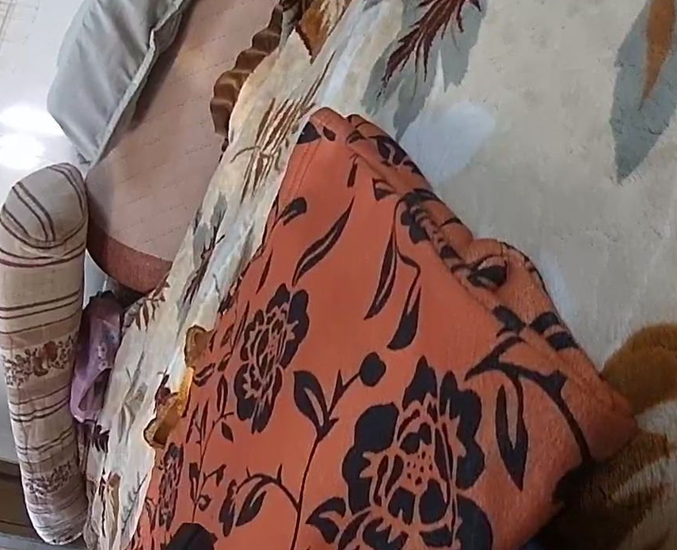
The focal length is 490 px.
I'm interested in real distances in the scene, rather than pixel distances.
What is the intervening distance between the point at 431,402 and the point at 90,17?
0.60 meters

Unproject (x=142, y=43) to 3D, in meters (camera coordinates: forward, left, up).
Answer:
(0.520, 0.236, 0.299)

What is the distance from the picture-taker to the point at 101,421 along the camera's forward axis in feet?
2.54

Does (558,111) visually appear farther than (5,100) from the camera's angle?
No

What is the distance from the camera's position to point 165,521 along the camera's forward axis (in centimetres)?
30.9

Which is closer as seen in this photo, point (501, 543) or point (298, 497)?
point (501, 543)

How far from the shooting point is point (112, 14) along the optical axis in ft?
1.57

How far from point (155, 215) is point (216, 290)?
1.009 feet

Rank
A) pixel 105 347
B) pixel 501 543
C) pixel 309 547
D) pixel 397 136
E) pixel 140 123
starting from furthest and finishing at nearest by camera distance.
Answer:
1. pixel 105 347
2. pixel 140 123
3. pixel 397 136
4. pixel 309 547
5. pixel 501 543

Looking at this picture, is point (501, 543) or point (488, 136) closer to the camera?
point (501, 543)

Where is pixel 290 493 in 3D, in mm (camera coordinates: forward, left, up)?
(170, 19, -82)

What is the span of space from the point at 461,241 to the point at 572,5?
116 mm

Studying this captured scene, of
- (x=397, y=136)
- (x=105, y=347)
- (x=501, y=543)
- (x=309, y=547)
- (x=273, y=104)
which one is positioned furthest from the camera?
(x=105, y=347)

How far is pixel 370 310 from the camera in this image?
170 millimetres

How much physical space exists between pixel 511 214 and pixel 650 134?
0.180 ft

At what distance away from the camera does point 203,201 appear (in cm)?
67.3

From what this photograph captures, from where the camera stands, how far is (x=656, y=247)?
0.10 metres

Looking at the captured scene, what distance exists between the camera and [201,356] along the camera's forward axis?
349 mm

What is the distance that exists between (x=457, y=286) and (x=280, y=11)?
0.50m

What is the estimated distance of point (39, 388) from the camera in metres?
0.66

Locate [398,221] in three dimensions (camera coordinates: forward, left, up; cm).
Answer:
(16.5, -2.0, 1.8)

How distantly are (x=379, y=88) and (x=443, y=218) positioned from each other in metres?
0.16

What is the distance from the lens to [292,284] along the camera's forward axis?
23.3cm
